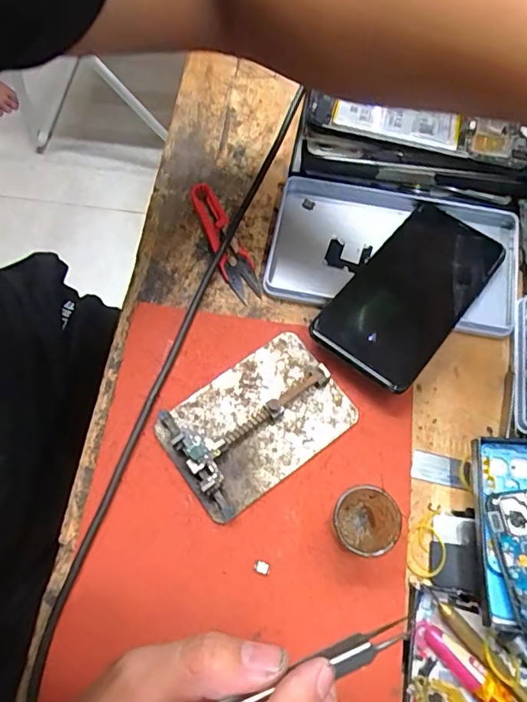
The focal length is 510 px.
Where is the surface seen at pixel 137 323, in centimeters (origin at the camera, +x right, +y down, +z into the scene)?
(-9.0, -2.0, 36.2)

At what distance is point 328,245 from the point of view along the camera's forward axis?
39.1 centimetres

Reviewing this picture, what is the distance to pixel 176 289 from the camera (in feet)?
1.238

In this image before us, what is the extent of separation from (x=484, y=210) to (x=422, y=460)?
0.201 metres

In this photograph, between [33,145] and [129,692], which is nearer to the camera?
[129,692]

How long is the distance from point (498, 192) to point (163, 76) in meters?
1.090

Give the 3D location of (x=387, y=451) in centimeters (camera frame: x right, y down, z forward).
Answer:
(8.3, 6.7, 33.8)

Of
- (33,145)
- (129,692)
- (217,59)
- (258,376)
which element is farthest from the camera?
(33,145)

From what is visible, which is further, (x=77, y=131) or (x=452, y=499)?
(x=77, y=131)

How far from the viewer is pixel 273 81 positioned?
0.443 meters

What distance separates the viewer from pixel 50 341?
461mm

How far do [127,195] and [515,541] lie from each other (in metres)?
1.129

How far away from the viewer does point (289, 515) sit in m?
0.320

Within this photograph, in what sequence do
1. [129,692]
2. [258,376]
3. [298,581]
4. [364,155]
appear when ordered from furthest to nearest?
[364,155] > [258,376] > [298,581] > [129,692]

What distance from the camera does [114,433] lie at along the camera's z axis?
0.338 m

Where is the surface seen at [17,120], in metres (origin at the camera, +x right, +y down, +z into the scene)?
(-0.560, -0.524, 1.151)

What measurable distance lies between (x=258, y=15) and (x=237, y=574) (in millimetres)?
304

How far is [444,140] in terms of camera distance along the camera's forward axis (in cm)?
36.6

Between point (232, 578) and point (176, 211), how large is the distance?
10.60 inches

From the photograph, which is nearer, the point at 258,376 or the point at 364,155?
the point at 258,376

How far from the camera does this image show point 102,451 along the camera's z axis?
0.335m

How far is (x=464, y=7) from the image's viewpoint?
18.4 cm
